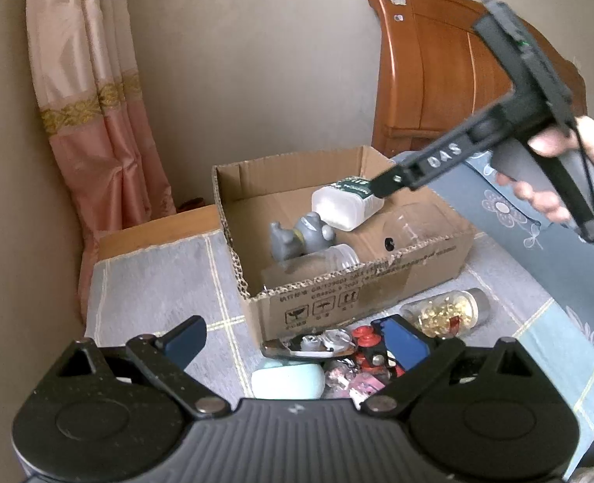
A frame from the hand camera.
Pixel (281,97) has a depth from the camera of 84.5 cm.
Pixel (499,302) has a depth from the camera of 28.9 cm.
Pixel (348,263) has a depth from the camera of 24.8 cm.
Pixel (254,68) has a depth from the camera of 76.2 cm.
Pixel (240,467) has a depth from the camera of 4.0 cm.
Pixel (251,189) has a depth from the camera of 42.5 cm.
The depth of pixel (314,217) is 30.8 cm.
